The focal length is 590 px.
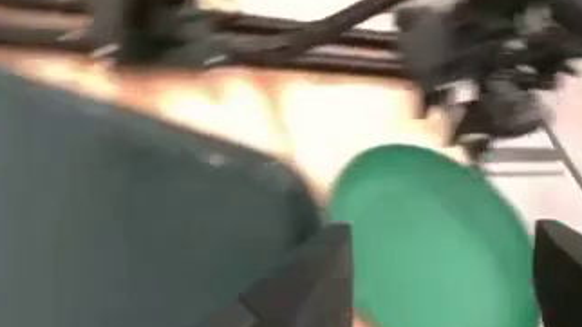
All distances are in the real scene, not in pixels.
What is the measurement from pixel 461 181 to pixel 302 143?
18.8 centimetres

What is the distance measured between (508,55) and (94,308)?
389mm

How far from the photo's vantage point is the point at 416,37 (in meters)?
0.486

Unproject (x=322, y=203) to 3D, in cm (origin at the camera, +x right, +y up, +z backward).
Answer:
(3.3, -3.8, -57.4)

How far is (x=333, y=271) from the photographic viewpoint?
8.4 cm

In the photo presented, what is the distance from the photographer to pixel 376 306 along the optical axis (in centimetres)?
53.3

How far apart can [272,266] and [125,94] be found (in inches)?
8.62

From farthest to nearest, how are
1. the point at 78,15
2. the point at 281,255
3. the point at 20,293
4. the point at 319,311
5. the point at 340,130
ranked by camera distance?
the point at 340,130
the point at 78,15
the point at 281,255
the point at 20,293
the point at 319,311

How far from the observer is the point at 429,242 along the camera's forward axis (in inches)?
23.85

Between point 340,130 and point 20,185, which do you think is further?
point 340,130

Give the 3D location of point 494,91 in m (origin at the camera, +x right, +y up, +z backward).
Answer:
(0.179, 0.064, -0.493)

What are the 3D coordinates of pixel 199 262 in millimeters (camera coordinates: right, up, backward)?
(-72, -81, -502)

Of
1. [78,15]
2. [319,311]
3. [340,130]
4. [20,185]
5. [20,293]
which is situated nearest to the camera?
[319,311]

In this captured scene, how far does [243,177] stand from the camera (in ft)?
1.884

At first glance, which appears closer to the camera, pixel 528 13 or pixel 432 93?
pixel 528 13

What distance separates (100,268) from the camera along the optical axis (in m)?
0.472

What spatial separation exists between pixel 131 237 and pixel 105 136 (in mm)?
105

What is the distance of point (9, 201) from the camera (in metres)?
0.482

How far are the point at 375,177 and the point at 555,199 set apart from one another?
5.574ft

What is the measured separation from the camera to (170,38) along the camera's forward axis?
61.9cm

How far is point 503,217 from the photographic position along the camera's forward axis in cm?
65.3

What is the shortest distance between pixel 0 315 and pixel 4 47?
0.256 meters

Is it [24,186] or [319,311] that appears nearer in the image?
[319,311]
